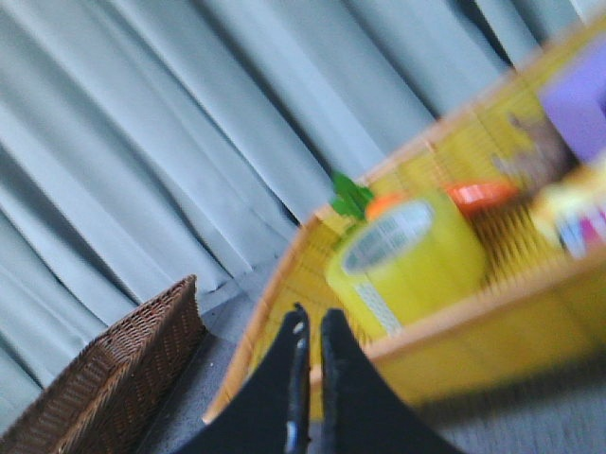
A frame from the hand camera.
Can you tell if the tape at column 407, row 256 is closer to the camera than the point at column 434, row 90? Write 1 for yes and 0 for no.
1

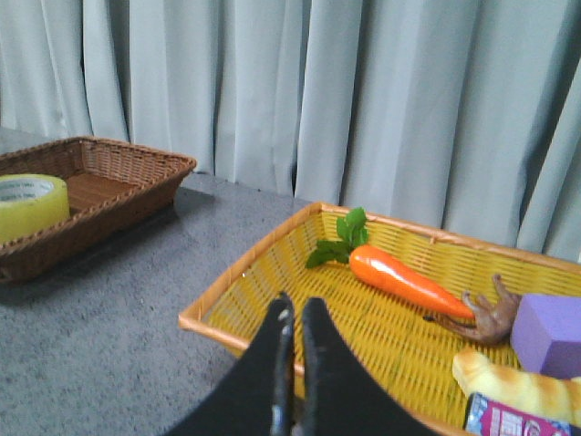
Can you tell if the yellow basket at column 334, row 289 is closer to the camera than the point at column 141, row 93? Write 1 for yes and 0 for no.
1

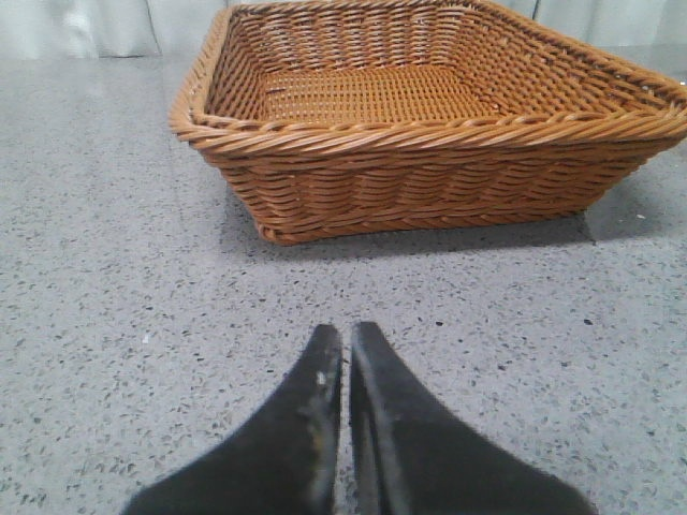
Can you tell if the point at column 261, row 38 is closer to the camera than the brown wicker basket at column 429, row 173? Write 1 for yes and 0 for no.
0

